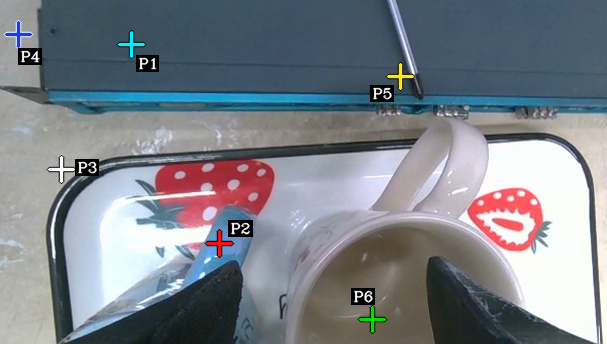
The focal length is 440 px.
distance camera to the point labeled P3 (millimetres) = 279
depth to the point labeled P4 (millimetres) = 280
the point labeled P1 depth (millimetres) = 242
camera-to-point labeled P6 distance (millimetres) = 262
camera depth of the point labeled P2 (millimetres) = 187
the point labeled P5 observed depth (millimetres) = 253
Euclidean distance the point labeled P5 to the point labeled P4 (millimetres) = 226
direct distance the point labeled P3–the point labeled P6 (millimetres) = 208
